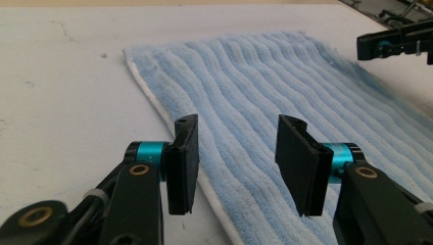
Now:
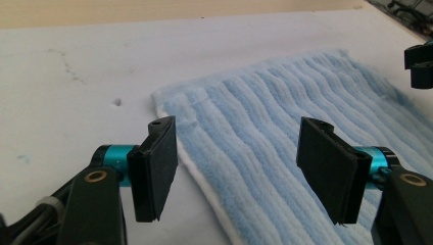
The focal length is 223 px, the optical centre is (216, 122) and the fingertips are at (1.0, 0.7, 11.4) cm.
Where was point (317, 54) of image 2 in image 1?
[275, 31]
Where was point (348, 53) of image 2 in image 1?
[306, 32]
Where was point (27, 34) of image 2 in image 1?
[34, 10]
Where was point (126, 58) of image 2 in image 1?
[111, 28]
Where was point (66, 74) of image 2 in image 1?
[64, 36]
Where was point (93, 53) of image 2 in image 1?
[86, 24]
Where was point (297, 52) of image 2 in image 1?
[259, 30]
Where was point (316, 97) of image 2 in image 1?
[266, 59]
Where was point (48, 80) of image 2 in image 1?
[50, 40]
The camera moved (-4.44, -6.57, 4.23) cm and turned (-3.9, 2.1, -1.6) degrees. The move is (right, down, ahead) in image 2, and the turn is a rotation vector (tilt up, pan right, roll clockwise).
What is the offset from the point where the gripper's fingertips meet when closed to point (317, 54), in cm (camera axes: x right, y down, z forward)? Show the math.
Match in image 1: (275, 31)
Lens distortion: small
With the camera's turn undone = (275, 31) rotated by (3.9, -2.1, 1.6) degrees = (271, 15)
Disparity in x = 271 - 317 = -46 px
Pixels from centre = 271 - 216 = 55 px
Depth = (focal length × move right - pixels from centre × move ahead) / disparity = (223 × (-4.44) - 55 × 4.23) / (-46) = (-990.12 - 232.65) / (-46) = -1222.77 / (-46) = 26.6 cm
Right of the camera ≈ 12.1 cm
Down from the camera ≈ -8.2 cm
From the fingertips = (right, down, depth) - fingertips = (12.1, -8.2, 26.6) - (1.0, 0.7, 11.4) = (11.1, -8.9, 15.2) cm
Would the fingertips close on that exact spot? no
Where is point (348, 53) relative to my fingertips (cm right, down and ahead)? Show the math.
Match in image 1: (306, 32)
Lens distortion: small
With the camera's turn undone = (306, 32) rotated by (3.9, -2.1, 1.6) degrees = (302, 18)
Disparity in x = 302 - 348 = -46 px
Pixels from centre = 302 - 216 = 86 px
Depth = (focal length × move right - pixels from centre × move ahead) / disparity = (223 × (-4.44) - 86 × 4.23) / (-46) = (-990.12 - 363.78) / (-46) = -1353.9 / (-46) = 29.4 cm
Right of the camera ≈ 17.7 cm
Down from the camera ≈ -9.2 cm
From the fingertips = (right, down, depth) - fingertips = (17.7, -9.2, 29.4) - (1.0, 0.7, 11.4) = (16.7, -9.9, 18.0) cm
Would the fingertips close on that exact spot? no
